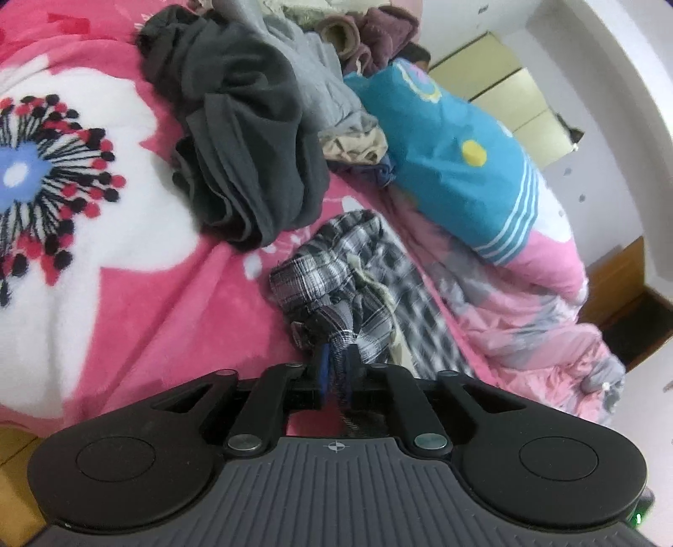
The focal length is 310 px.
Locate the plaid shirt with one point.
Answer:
(336, 269)

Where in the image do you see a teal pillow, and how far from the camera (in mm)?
[454,160], 512 mm

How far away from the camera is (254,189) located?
17.9cm

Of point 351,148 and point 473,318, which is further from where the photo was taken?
point 473,318

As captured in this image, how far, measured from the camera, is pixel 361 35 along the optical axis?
26.10 inches

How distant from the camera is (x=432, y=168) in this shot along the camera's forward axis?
1.680 feet

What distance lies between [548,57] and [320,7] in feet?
7.796

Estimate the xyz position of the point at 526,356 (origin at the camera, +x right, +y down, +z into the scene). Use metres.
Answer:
(0.470, 0.213, 0.661)

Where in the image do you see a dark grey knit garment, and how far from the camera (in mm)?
[252,160], 183 mm

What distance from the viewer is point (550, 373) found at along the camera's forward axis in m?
0.719

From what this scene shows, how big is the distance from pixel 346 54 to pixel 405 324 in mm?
576

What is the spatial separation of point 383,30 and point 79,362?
91.6 centimetres

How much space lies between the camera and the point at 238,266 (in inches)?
7.45

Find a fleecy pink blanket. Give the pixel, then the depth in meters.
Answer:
(147, 303), 0.122 meters

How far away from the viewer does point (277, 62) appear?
20.0cm

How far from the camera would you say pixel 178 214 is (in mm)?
163

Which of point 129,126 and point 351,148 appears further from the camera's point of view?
point 351,148

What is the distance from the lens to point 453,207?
54.5 cm

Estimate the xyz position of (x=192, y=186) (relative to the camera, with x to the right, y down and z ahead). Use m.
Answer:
(-0.086, -0.050, 0.167)

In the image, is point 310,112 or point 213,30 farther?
point 310,112

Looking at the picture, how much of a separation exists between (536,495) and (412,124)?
53.0 centimetres
